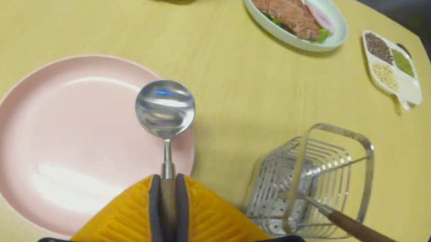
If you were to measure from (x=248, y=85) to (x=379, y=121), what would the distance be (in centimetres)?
23.6

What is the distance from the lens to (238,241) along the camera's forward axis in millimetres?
89

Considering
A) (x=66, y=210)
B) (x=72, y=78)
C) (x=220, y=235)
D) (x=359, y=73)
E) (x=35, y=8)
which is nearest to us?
(x=220, y=235)

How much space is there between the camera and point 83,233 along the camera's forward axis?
0.083 m

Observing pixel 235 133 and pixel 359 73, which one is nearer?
pixel 235 133

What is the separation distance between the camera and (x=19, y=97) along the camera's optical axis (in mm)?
212

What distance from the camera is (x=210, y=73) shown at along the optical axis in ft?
1.029

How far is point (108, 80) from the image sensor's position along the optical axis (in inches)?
10.40

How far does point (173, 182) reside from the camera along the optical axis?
0.453ft

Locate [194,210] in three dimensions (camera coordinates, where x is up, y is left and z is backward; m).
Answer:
(-0.049, 0.008, -0.112)

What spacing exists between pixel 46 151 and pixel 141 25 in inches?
9.21

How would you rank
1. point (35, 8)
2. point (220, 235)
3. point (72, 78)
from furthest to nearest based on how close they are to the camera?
point (35, 8), point (72, 78), point (220, 235)

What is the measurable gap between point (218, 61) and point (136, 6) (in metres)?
0.165

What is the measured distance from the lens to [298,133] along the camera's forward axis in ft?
1.008

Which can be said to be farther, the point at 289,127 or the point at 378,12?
the point at 378,12

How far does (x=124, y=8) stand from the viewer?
0.329 metres

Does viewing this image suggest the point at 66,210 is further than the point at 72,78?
No

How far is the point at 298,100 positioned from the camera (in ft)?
1.076

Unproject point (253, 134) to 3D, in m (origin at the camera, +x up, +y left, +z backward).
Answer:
(-0.019, -0.044, -0.293)

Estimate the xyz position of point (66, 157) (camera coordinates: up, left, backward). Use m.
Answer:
(-0.048, 0.146, -0.223)

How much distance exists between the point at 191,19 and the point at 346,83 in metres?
0.270

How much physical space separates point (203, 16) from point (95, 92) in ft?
0.699

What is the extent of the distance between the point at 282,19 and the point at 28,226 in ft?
1.464
